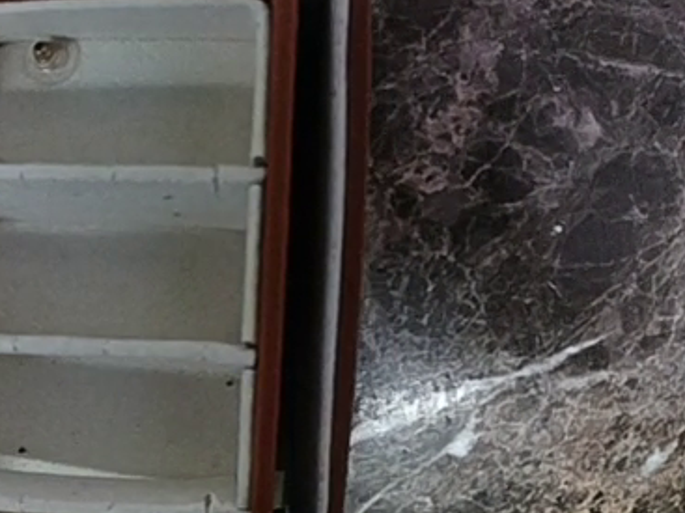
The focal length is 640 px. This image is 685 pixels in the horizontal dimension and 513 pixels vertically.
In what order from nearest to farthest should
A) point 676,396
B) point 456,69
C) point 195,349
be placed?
point 195,349, point 456,69, point 676,396

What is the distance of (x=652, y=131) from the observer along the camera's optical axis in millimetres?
161

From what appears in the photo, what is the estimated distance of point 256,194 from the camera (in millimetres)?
84

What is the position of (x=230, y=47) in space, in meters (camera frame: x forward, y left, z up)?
(0.093, 0.017, 0.032)

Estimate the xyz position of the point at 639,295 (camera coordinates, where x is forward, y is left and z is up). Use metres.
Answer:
(0.166, -0.083, -0.012)

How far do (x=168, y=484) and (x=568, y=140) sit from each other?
12.5 cm

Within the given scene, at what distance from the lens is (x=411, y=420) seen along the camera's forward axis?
161mm

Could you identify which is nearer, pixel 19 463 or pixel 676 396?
pixel 19 463

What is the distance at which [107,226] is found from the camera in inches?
3.73

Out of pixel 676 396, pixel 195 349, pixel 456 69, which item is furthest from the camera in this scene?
pixel 676 396

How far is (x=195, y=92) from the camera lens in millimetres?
94

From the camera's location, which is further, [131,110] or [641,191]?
[641,191]

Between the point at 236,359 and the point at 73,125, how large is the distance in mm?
46

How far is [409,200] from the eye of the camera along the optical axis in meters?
0.154

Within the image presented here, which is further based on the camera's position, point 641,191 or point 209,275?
point 641,191

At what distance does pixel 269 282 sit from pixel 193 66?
0.037 m

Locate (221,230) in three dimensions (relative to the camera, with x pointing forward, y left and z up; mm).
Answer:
(96, 18, 4)

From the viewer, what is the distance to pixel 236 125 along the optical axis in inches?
3.70

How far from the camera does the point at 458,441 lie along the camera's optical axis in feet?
0.535

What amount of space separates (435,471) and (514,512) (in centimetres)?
2.9

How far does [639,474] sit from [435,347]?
0.081 metres

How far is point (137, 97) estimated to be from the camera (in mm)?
94
